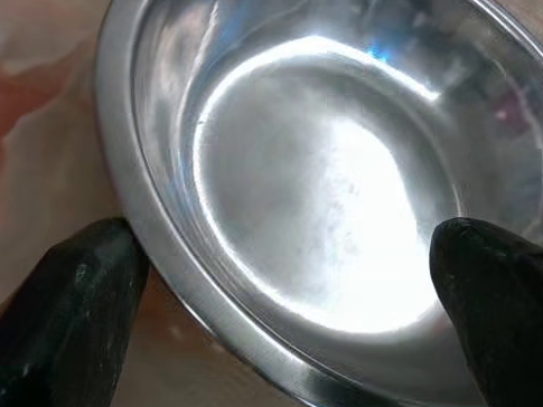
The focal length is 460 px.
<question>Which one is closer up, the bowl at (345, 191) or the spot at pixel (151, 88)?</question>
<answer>spot at pixel (151, 88)</answer>
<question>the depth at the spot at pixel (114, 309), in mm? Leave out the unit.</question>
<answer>77</answer>
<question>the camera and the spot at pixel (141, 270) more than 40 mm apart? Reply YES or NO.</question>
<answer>YES</answer>
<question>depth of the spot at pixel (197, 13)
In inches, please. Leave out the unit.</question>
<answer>5.4</answer>
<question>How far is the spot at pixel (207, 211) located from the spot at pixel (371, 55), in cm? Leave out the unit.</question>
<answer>9.8</answer>
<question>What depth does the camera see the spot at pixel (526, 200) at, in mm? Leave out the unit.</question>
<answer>175</answer>
